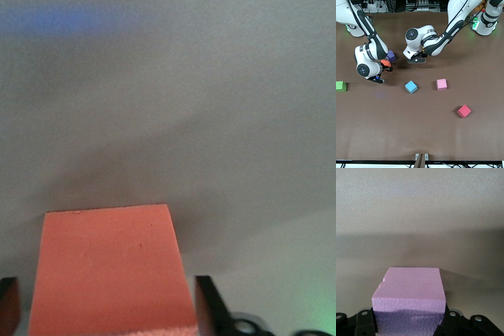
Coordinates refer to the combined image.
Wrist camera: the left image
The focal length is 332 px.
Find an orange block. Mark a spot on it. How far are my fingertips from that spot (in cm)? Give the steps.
Where the fingertips would meet: at (107, 283), depth ≈ 16.4 cm
Orange block: at (105, 276), depth ≈ 12.8 cm
Forward = object depth - fingertip depth = 12.8 - 16.4 = -3.6 cm
Right of the fingertips ≈ 0.2 cm
Down from the fingertips ≈ -1.6 cm
Straight-line distance = √(forward² + right² + down²) = √((-3.6)² + 0.2² + (-1.6)²) = 3.9 cm
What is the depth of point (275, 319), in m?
0.236
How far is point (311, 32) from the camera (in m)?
0.118
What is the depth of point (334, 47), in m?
0.122
